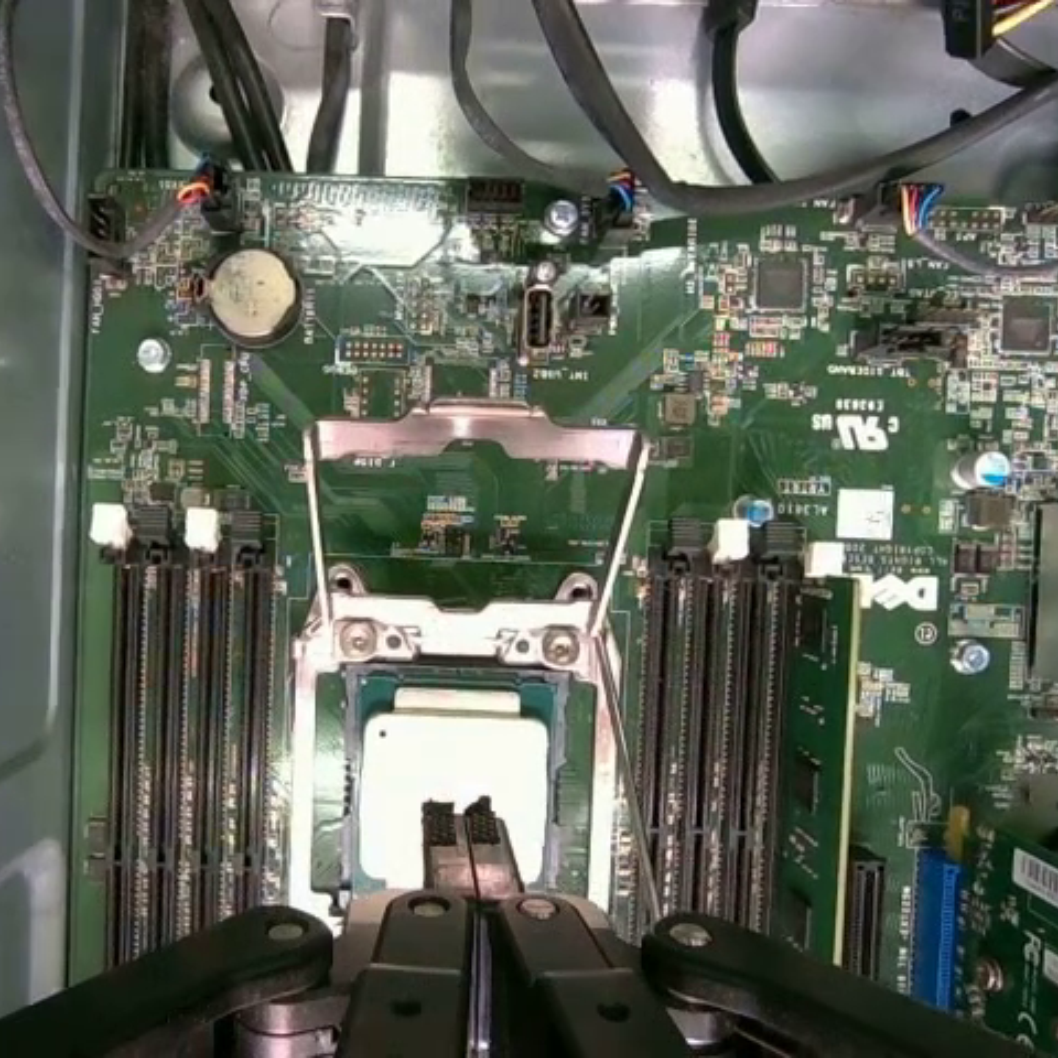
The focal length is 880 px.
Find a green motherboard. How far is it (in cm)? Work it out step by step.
Pixel: (854, 419)
Opposite edges: (83, 567), (1038, 621)
Size in the image = sqrt((1038 - 83)^2 + (621 - 567)^2) = 957 px
Actual size: about 22.9 cm
Depth = focal length * actual size / size in the image = 880 * 22.9 / 957 = 21.1 cm
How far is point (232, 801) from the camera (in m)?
0.209
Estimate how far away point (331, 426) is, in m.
0.156
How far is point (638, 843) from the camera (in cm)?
20.7
